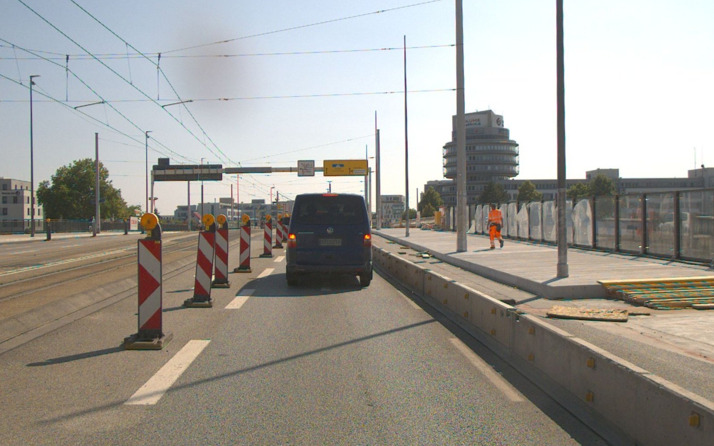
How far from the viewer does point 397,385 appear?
256 inches

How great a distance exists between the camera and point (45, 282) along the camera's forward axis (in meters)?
14.6

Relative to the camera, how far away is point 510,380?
6751 millimetres

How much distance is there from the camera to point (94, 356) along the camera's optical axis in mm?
7731

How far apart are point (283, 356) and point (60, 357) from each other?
2.40m

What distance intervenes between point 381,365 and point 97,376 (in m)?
2.77

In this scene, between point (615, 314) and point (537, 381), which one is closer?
point (537, 381)

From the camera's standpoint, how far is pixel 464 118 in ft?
89.1

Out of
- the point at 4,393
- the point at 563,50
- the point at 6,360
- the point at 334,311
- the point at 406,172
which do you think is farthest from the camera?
the point at 406,172

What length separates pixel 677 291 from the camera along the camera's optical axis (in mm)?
13632

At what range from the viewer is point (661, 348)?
28.1 feet

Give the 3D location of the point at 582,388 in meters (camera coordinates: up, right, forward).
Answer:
(-1.28, 1.82, 5.85)

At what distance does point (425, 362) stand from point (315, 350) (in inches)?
52.9

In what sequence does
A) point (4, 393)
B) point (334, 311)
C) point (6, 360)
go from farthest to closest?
point (334, 311)
point (6, 360)
point (4, 393)

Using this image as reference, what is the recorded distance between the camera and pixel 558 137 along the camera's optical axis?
15936 millimetres

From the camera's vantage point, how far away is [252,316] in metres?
10.9

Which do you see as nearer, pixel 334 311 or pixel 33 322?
pixel 33 322

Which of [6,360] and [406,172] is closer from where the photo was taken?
[6,360]

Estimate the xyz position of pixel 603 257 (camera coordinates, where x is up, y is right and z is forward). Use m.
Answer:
(-0.97, 7.19, 21.05)

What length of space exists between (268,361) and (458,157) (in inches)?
808

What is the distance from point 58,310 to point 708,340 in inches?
362

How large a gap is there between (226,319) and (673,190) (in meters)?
14.7

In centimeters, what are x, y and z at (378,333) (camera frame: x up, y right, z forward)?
(-138, 28, 946)
